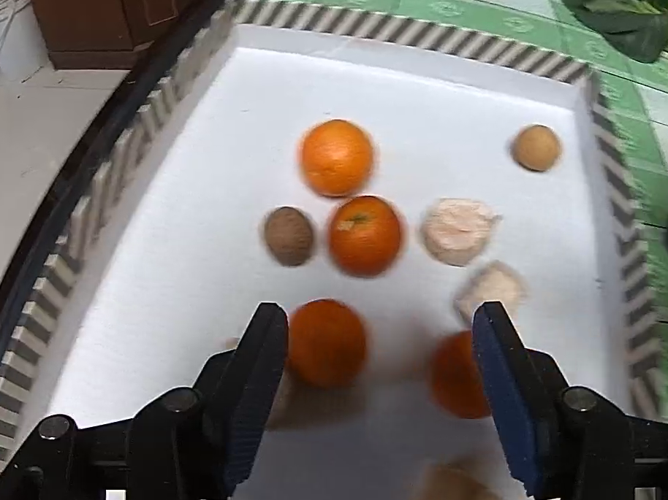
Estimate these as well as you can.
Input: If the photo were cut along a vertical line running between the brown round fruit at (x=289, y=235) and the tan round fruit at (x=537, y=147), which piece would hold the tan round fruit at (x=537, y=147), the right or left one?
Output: Right
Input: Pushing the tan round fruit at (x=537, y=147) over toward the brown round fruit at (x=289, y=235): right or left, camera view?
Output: Left
